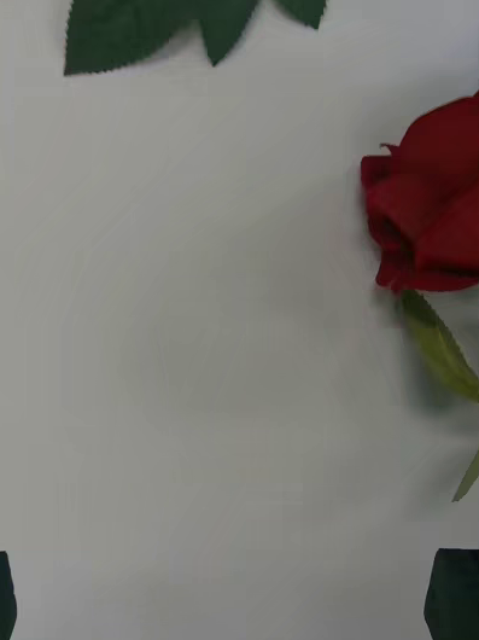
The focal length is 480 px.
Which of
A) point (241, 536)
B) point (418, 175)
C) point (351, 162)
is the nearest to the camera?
point (418, 175)

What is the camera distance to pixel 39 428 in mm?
184

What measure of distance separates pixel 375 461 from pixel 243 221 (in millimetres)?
120

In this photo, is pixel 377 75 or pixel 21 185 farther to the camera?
pixel 377 75

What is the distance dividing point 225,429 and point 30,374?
8.2cm

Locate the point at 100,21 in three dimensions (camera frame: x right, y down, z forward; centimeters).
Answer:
(-5.8, -12.6, 19.7)

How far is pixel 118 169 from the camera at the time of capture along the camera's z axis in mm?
200

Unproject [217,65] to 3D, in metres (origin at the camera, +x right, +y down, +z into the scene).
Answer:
(-0.010, -0.114, 0.213)

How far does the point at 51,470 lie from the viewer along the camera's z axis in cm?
18.3

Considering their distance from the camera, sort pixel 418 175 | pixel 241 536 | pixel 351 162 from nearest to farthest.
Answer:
pixel 418 175 → pixel 241 536 → pixel 351 162

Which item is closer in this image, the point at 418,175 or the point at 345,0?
the point at 418,175

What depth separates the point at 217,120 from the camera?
210mm

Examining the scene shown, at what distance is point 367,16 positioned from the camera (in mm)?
229

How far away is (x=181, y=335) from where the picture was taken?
0.198m

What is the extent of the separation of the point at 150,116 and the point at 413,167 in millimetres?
111

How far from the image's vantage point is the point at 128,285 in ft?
0.642

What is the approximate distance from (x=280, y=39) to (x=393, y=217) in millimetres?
104

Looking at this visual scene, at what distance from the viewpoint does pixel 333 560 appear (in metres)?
0.200

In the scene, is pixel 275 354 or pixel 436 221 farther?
pixel 275 354

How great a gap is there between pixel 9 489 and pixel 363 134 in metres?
0.216

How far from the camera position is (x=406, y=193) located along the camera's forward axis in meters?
0.176

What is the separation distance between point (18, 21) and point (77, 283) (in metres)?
0.115

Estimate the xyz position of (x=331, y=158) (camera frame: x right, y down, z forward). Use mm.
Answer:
(42, -74, 218)
